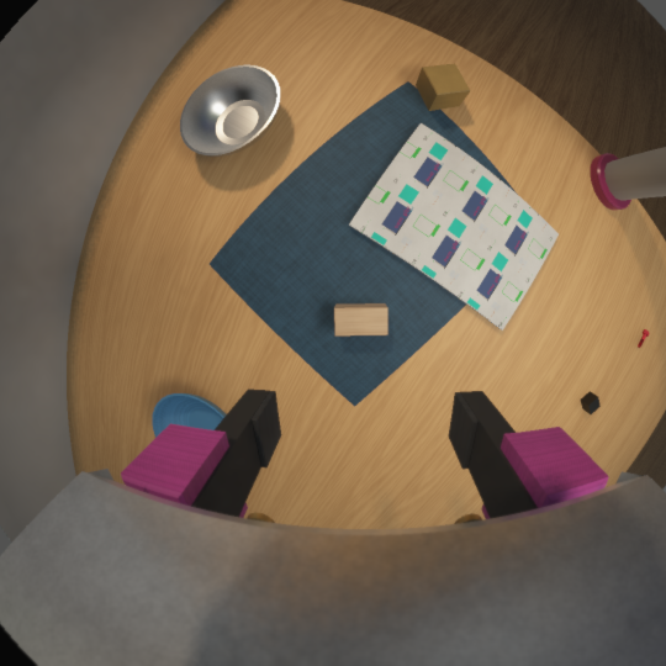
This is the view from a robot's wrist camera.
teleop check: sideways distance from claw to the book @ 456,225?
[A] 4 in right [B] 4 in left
A
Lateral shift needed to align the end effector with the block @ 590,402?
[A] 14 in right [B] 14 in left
A
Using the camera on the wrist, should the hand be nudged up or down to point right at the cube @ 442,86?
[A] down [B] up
B
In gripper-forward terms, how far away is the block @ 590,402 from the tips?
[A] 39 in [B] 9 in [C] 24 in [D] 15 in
B
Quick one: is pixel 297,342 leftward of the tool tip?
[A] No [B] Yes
B
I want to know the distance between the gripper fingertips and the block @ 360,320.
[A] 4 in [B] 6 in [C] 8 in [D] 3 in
C
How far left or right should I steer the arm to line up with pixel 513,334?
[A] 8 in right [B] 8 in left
A
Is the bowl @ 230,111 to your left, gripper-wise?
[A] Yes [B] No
A
